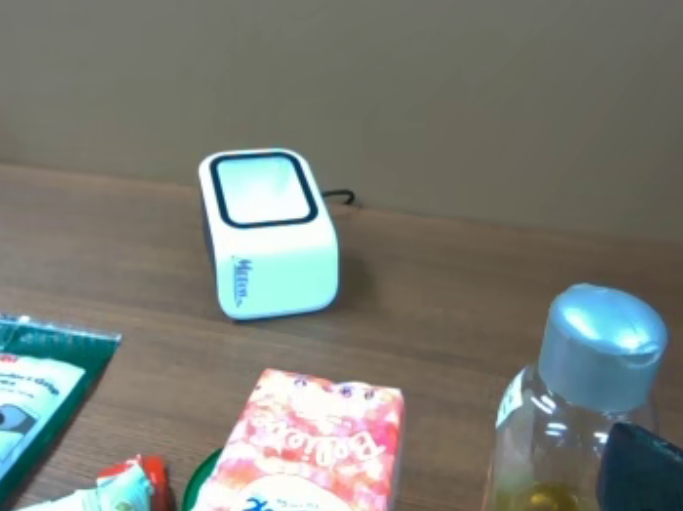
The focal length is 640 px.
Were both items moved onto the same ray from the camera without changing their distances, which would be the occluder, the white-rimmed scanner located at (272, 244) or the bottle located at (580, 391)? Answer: the bottle
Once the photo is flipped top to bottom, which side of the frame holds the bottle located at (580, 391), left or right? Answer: right
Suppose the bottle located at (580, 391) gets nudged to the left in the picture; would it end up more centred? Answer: yes
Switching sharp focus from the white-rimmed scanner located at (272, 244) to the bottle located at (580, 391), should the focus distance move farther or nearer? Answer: nearer
